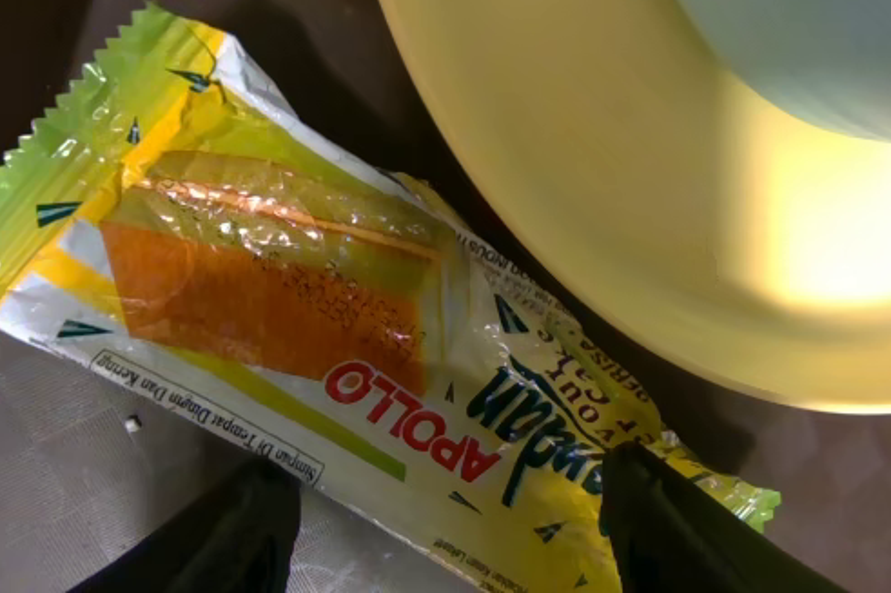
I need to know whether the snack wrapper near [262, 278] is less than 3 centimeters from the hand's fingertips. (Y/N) N
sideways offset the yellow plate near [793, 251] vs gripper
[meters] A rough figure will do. For the yellow plate near [793, 251]: 0.07 meters right.
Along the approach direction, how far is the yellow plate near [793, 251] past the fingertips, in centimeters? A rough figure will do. Approx. 3 centimeters.
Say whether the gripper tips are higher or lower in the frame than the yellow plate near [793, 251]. The gripper tips are lower in the frame.
